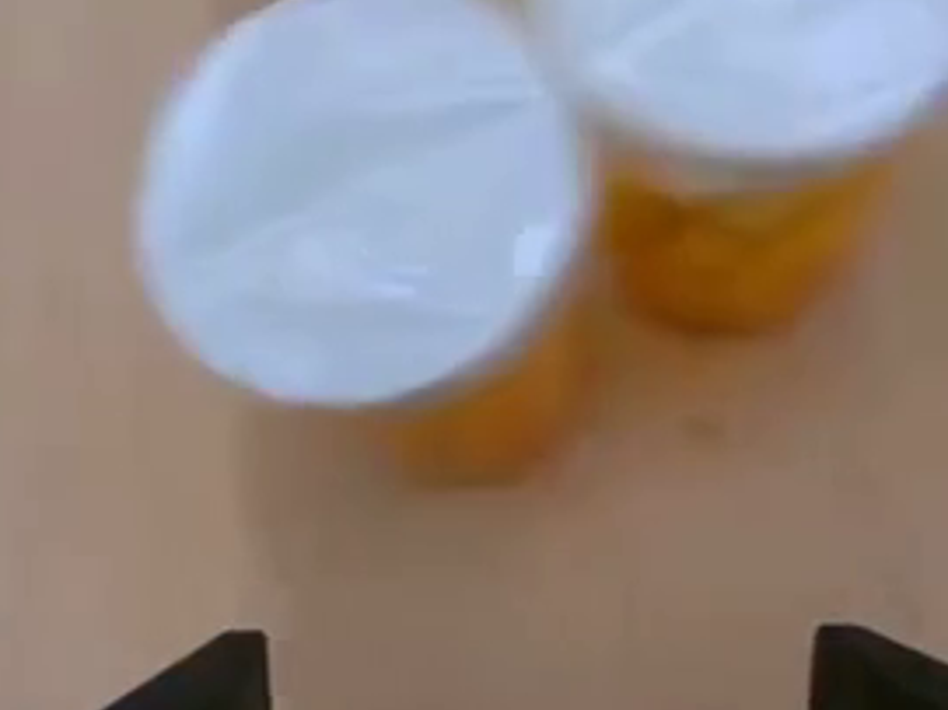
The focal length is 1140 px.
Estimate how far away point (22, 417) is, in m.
0.182
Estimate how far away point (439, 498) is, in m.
0.169
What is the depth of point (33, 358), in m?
0.184
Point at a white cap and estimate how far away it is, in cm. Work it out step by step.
Pixel: (369, 166)
Edge pixels: (154, 300), (558, 98)
Span in the image = √((558 - 154)² + (300 - 98)²) = 452 px
Real span ≈ 4.3 cm
Distance = focal length · real span / span in the image = 1140 · 4.3 / 452 = 10.8 cm
